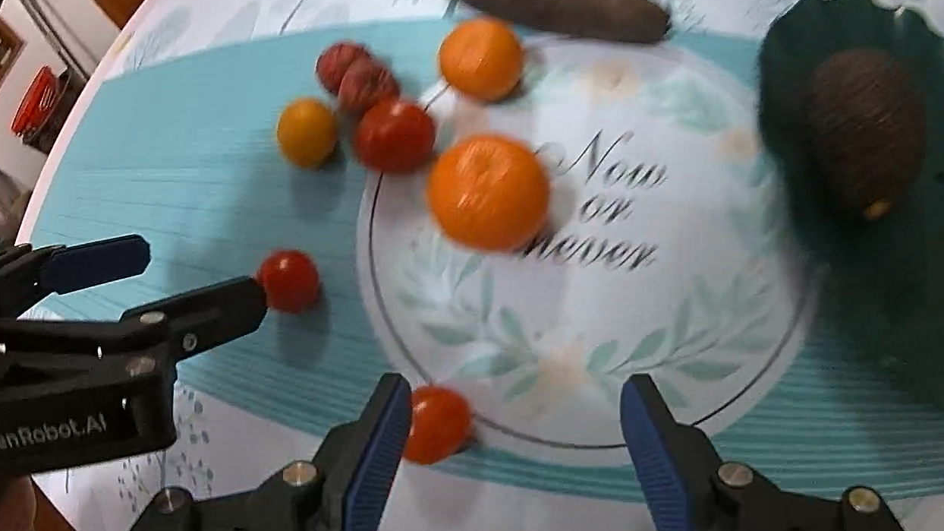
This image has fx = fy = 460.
Prompt: If this shot were displayed unmirrored, unlike a selfie preview, is the small orange fruit located at (490,190) on the right or left of the dark avocado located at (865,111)?
Response: Left.

Prompt: The arm must reach the small orange fruit located at (490,190), starting from the dark avocado; which direction across the image is that, left or right?
Response: Left.

